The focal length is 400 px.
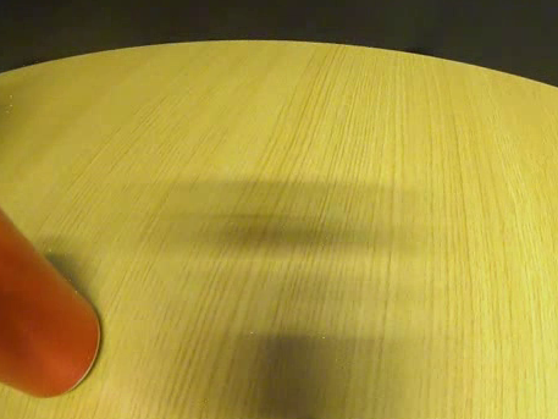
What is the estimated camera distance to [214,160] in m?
0.26

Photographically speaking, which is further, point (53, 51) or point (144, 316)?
point (53, 51)

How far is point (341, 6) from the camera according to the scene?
362 millimetres

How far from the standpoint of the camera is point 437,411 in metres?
0.14

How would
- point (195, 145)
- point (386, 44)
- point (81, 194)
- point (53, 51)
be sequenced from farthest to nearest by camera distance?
point (53, 51) → point (386, 44) → point (195, 145) → point (81, 194)

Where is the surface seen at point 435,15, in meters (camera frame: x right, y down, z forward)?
(0.150, -0.241, 0.341)

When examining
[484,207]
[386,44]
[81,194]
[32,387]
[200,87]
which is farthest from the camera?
[386,44]

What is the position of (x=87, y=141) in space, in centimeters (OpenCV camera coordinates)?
(-16.0, -7.1, 29.5)

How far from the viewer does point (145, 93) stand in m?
0.35

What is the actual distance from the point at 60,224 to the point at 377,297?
0.20 m

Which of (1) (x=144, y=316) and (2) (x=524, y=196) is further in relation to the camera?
(2) (x=524, y=196)

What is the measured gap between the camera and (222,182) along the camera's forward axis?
0.24 metres

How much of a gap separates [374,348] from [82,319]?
0.447 ft

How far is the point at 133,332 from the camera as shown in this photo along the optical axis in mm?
172

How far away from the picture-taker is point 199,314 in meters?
0.18

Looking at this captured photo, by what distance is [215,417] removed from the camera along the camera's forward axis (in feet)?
0.46

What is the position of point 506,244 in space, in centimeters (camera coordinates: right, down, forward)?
(13.1, 1.9, 19.9)

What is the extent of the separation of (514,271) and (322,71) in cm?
26.9

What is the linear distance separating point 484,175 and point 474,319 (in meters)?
0.13

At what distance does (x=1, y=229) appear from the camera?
0.376ft

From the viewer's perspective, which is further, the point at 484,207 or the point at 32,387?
the point at 484,207

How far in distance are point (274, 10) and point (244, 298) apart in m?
0.36

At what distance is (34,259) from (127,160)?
0.485 ft
